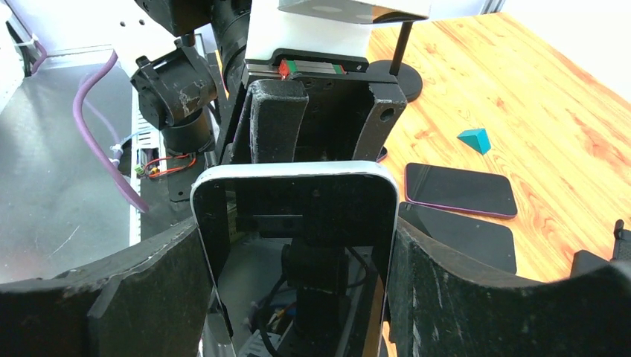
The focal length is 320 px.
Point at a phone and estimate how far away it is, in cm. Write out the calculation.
Pixel: (448, 189)
Edge pixels: (404, 182), (514, 198)
Size in pixels = sqrt((514 - 404)**2 + (198 - 182)**2) = 111 px
Physical size ~ 14.9 cm
Distance from the camera = focal length * physical size / size in pixels = 320 * 14.9 / 111 = 43.0 cm
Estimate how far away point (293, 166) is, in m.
0.10
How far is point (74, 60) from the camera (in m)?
0.59
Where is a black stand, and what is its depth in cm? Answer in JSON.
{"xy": [408, 77], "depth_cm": 57.4}
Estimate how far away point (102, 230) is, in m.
0.38
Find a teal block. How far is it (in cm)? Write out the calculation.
Pixel: (474, 137)
Edge pixels: (466, 130), (490, 146)
Size in pixels = sqrt((490 - 466)**2 + (146 - 130)**2) = 29 px
Physical size ~ 4.4 cm
Distance from the camera = focal length * physical size / size in pixels = 320 * 4.4 / 29 = 48.6 cm
